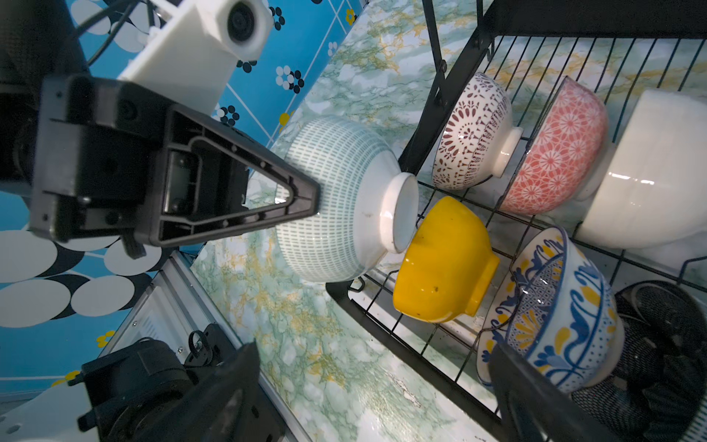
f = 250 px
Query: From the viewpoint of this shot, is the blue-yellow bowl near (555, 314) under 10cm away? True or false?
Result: false
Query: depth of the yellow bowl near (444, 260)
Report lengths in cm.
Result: around 19.0cm
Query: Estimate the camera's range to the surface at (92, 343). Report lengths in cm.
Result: around 44.5cm
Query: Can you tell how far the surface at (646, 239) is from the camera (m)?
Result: around 0.174m
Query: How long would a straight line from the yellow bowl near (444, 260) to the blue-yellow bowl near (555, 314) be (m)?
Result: around 0.072m
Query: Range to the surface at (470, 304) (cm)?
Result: around 19.8cm
